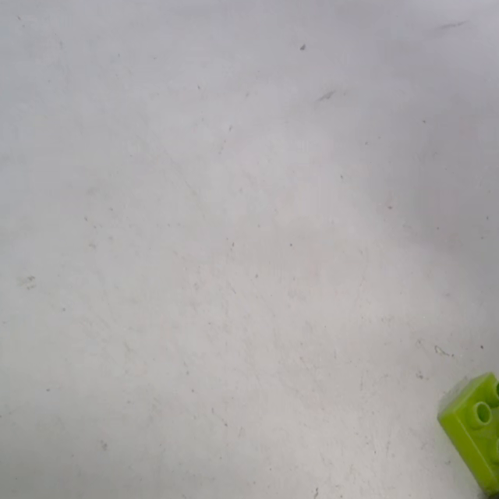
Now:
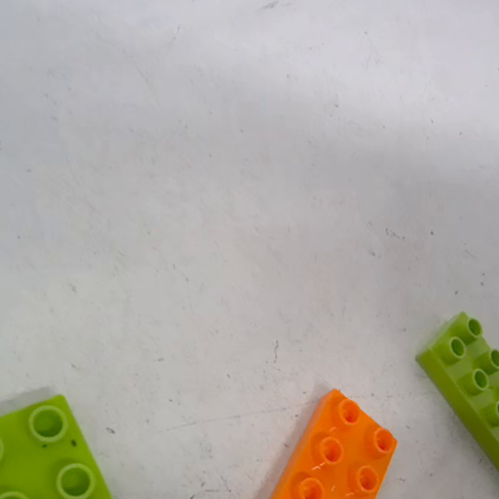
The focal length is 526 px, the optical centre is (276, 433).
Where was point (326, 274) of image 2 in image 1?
[371, 405]
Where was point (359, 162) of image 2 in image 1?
[411, 272]
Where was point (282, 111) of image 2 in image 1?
[334, 218]
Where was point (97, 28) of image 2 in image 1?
[143, 135]
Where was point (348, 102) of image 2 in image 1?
[402, 203]
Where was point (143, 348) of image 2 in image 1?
out of view
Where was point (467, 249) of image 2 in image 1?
out of view
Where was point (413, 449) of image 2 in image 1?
out of view
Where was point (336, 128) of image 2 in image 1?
[389, 234]
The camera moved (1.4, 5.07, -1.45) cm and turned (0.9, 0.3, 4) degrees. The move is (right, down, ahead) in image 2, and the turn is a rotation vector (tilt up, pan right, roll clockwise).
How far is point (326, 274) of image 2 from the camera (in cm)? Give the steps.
In image 1: (371, 405)
Lens distortion: small, but non-square pixels can throw off triangulation
Estimated depth ~ 21.1 cm
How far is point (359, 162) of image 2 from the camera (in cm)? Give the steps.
In image 1: (411, 272)
Lens distortion: small, but non-square pixels can throw off triangulation
Estimated depth ~ 23.7 cm
